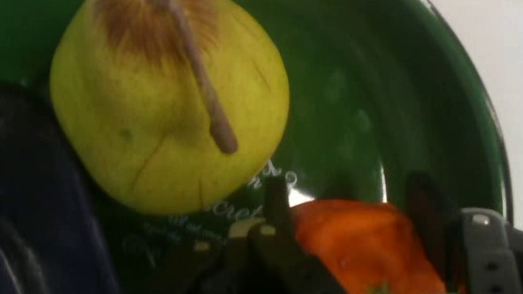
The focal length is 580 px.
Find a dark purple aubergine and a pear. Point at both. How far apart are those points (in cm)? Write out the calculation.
Dark purple aubergine: at (8, 165), depth ≈ 18.0 cm
Pear: at (170, 93), depth ≈ 14.9 cm
Offset across the image ≈ 5.8 cm
Depth offset = 18.0 − 14.9 = 3.1 cm
Total distance = √(offset across the image² + depth offset²) = √(5.8² + 3.1²) = 6.6 cm
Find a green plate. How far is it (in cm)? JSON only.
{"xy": [391, 102], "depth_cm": 23.4}
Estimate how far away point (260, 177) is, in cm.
22.7
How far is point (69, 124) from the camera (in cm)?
18.0
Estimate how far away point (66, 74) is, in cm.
17.6
